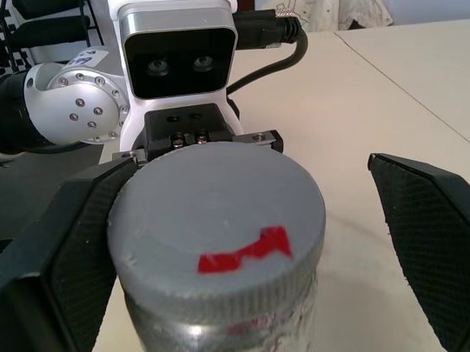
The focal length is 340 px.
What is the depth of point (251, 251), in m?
0.06
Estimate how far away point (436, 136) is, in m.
0.38
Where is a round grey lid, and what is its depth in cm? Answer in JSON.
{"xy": [202, 202], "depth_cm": 7.4}
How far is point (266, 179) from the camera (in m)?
0.08
